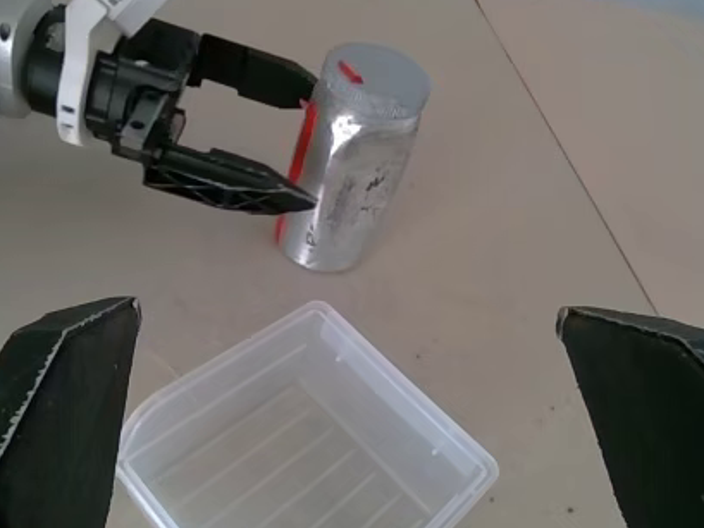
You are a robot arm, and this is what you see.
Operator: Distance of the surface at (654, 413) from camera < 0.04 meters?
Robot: nope
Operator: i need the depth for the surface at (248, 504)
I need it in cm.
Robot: Roughly 27.7 centimeters.
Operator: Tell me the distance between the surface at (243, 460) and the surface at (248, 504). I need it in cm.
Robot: Estimated: 2.0 centimeters.
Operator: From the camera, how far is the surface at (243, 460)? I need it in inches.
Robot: It's about 11.4 inches away.
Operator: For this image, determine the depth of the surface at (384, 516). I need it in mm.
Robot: It's 292 millimeters away.
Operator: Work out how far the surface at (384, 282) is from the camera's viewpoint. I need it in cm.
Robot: It's about 38.6 centimeters away.
